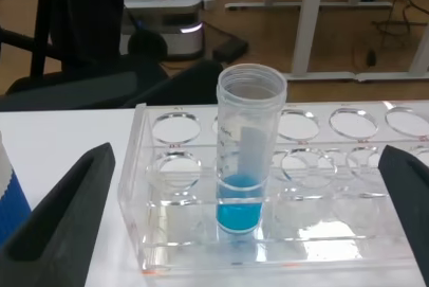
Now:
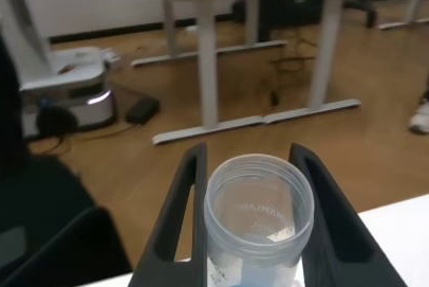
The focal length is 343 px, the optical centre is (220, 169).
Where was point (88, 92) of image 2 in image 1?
[181, 22]
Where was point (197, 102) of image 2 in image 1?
[289, 50]
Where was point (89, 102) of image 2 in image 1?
[181, 30]
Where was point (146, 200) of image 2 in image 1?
hidden
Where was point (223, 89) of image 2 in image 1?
[316, 42]
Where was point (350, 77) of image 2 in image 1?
out of view
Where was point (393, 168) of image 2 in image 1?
out of view
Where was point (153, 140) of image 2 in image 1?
hidden
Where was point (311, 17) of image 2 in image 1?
out of view
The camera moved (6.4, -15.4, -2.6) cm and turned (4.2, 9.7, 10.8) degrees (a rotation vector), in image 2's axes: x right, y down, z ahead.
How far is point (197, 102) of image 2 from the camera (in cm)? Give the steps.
In image 1: (289, 50)
Lens distortion: small
With the camera's turn undone = (289, 50) rotated by (-4.2, -9.7, -10.8) degrees = (209, 74)
Disparity in y = 74 - 102 = -28 px
Pixels from centre = 74 - 169 = -95 px
Depth = (focal length * move down - pixels from centre * move ahead) / disparity = (343 * (-15.4) - (-95) * (-2.6)) / (-28) = (-5282.2 - 247) / (-28) = -5529.2 / (-28) = 197.5 cm
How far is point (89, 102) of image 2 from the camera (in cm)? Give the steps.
In image 1: (181, 30)
Lens distortion: small
With the camera's turn undone = (181, 30) rotated by (-4.2, -9.7, -10.8) degrees = (99, 69)
Disparity in y = 69 - 102 = -33 px
Pixels from centre = 69 - 169 = -100 px
Depth = (focal length * move down - pixels from centre * move ahead) / disparity = (343 * (-15.4) - (-100) * (-2.6)) / (-33) = (-5282.2 - 260) / (-33) = -5542.2 / (-33) = 167.9 cm
